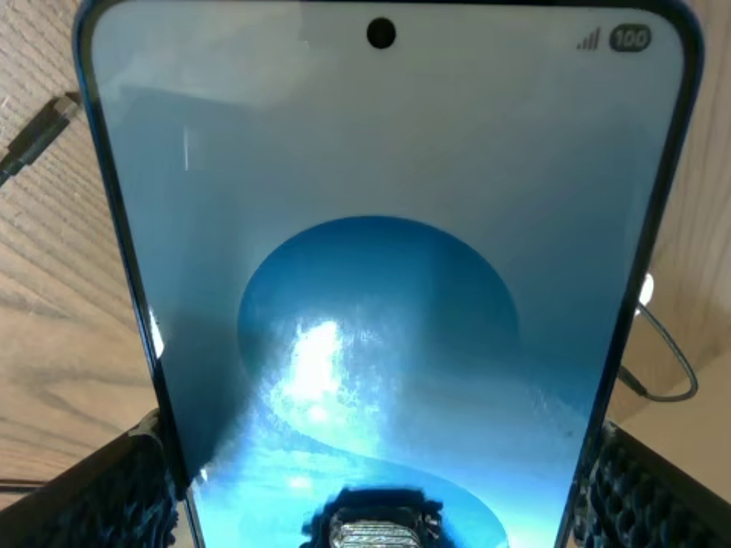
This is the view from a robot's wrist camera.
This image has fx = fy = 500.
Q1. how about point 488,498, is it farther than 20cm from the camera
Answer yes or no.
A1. No

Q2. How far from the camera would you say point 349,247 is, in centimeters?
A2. 7.3cm

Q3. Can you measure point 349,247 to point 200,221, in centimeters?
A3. 2.2cm

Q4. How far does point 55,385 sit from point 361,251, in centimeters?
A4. 28.0cm

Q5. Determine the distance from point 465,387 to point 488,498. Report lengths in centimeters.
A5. 2.7cm

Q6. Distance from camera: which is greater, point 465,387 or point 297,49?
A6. Point 465,387

